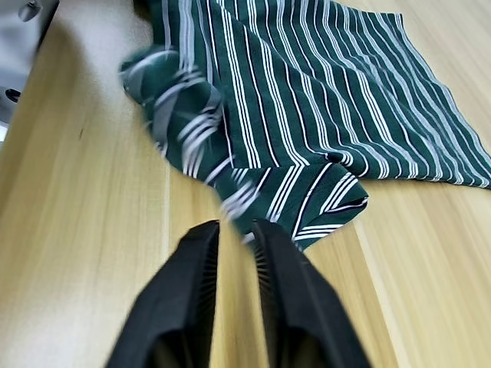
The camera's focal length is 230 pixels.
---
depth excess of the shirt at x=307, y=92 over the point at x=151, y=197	2.6in
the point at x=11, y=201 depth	5.3in
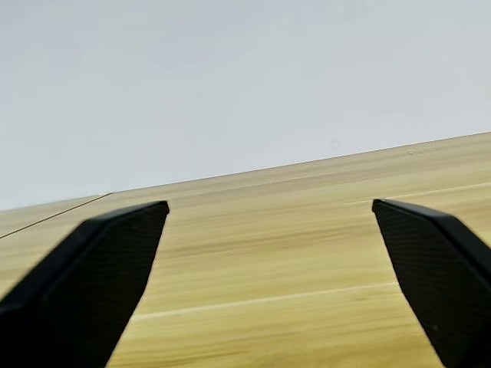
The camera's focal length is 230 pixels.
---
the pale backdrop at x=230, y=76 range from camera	21.6in
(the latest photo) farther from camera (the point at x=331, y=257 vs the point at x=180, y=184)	The point at x=180, y=184
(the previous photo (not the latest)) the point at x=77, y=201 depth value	5.7in
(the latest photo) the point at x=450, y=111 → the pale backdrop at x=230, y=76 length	21.5in
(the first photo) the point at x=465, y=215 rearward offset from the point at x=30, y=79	2.0in
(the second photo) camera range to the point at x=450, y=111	22.5in
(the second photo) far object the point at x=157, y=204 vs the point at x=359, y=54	The point at x=359, y=54
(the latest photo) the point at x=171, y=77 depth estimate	21.3in
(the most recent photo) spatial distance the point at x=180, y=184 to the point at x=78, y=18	16.8in
